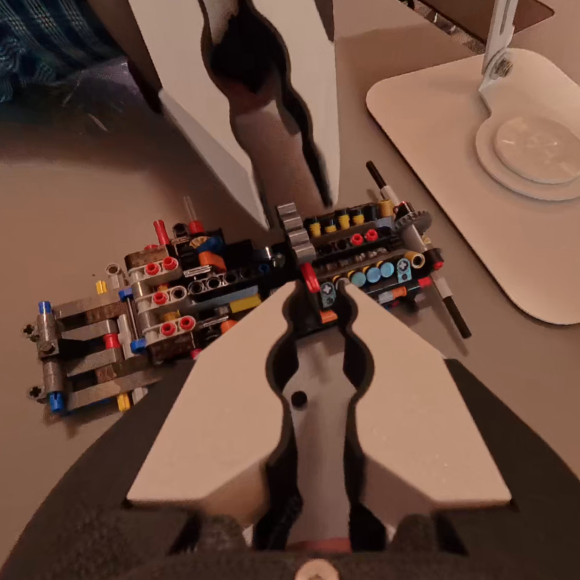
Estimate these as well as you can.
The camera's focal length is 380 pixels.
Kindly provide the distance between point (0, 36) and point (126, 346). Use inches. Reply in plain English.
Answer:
Looks like 7.9 inches.
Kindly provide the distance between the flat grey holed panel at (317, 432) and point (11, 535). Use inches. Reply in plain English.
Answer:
Looks like 5.3 inches.
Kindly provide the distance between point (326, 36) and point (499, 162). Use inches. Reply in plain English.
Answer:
Looks like 6.0 inches.
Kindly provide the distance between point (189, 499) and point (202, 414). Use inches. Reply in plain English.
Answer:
Looks like 0.7 inches.
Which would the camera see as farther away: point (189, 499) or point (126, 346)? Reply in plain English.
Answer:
That's point (126, 346).
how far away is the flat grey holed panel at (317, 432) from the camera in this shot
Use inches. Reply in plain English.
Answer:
Estimated at 6.9 inches.
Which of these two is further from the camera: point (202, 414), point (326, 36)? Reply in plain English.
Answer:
The more distant is point (326, 36).
